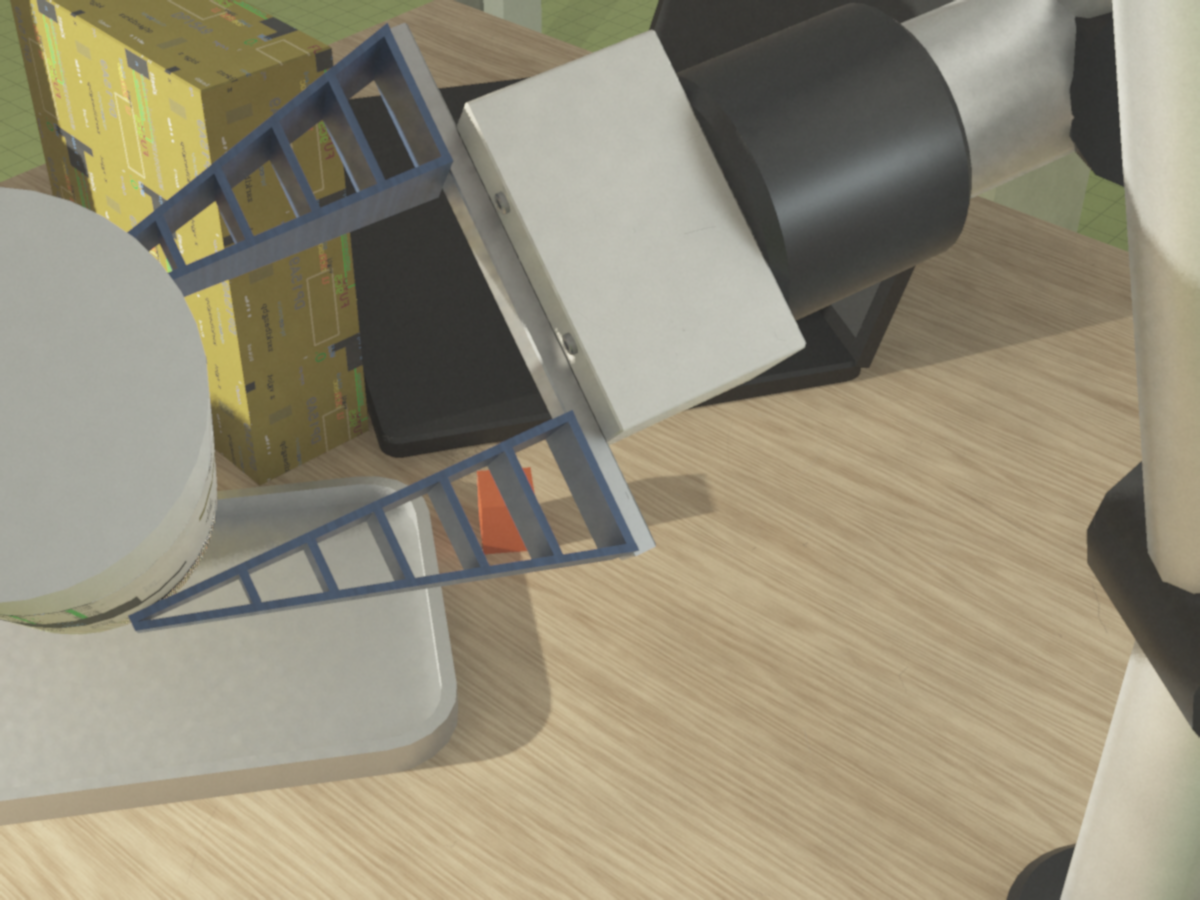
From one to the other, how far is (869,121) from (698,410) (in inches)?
17.51

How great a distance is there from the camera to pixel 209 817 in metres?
0.605

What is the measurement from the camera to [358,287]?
0.867 meters

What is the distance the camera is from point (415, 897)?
22.73 inches

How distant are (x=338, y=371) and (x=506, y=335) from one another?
0.108m

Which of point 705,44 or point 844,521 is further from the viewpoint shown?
point 705,44

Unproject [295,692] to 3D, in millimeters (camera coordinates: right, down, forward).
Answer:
(-119, 95, 650)

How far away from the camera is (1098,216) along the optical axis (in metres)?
2.369

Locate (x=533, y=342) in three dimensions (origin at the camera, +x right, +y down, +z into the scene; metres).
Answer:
(-0.015, -0.024, 0.366)

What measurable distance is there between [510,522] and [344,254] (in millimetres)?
139

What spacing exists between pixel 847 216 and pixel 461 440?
42.9 cm

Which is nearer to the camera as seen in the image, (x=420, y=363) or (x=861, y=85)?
(x=861, y=85)

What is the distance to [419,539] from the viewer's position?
710 millimetres

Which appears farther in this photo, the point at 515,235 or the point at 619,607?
the point at 619,607

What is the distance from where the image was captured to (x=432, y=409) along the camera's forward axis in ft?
2.569

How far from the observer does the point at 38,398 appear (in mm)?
236

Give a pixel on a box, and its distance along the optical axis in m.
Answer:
(156, 131), 0.678 m

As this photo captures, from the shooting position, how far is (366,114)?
3.361ft
